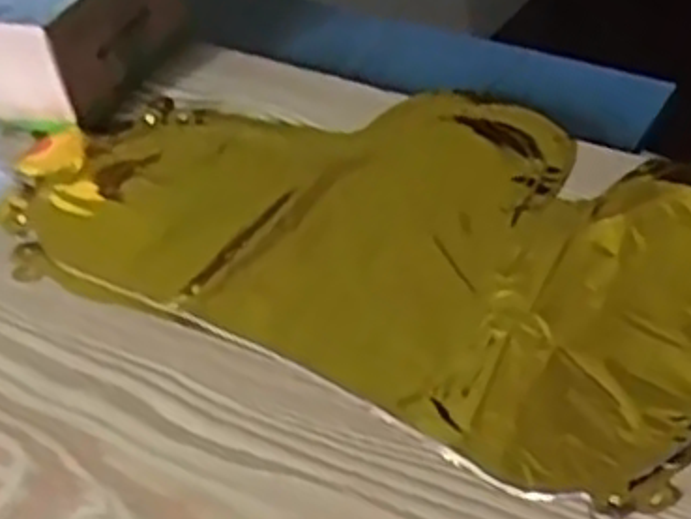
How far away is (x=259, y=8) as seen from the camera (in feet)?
2.622

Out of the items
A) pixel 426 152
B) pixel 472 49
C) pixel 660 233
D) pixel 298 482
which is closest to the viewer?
pixel 298 482

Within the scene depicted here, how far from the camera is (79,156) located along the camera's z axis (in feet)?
2.126

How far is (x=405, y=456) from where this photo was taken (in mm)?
459

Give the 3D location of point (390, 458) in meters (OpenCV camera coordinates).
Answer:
(0.019, 0.082, 0.460)

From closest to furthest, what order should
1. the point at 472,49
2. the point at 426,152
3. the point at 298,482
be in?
1. the point at 298,482
2. the point at 426,152
3. the point at 472,49

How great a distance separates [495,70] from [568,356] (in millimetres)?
314

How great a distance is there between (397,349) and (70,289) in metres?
0.175

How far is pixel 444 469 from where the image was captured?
1.473 feet

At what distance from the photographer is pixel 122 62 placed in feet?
2.264

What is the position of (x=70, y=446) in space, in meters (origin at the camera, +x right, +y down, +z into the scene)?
(-0.113, 0.079, 0.501)

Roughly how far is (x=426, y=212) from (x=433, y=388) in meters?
0.122

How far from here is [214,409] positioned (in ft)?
1.639

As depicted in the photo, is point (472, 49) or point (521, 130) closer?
point (521, 130)

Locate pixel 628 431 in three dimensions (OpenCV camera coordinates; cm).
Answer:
(11.6, 7.2, 44.4)

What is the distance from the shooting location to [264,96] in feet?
2.238

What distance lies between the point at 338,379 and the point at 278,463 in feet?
0.156

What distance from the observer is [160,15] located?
2.366 ft

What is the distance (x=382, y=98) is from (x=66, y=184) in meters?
0.180

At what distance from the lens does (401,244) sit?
547mm

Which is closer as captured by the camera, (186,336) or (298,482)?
(298,482)

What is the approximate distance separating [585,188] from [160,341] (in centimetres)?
22.5

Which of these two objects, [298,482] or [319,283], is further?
[319,283]
